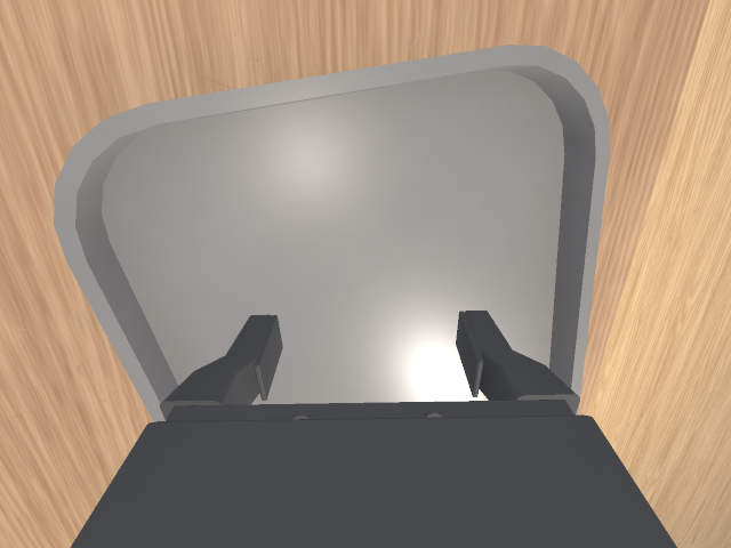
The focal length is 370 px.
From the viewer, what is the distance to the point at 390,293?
191 millimetres

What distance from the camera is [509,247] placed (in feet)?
0.64

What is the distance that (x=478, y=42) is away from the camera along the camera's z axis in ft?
0.51

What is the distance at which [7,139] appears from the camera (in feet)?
0.46

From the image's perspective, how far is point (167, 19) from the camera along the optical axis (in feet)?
0.44

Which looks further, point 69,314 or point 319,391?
point 319,391

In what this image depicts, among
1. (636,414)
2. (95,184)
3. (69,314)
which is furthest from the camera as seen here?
(636,414)

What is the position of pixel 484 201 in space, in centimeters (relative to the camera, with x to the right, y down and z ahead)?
(5.8, -3.6, 18.1)

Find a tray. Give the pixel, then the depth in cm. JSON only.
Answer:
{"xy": [346, 224], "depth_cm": 17.2}

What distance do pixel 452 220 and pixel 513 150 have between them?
0.139ft

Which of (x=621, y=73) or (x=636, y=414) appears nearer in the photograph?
(x=621, y=73)

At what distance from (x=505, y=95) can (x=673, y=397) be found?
6.260 feet

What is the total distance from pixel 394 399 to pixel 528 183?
0.461ft

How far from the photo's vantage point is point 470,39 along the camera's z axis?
0.15 metres

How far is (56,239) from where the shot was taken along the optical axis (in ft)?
0.51

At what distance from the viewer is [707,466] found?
1.78m

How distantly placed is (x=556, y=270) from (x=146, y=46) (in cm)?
21.5

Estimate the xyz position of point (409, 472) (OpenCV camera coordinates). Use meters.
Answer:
(0.009, 0.042, 0.079)
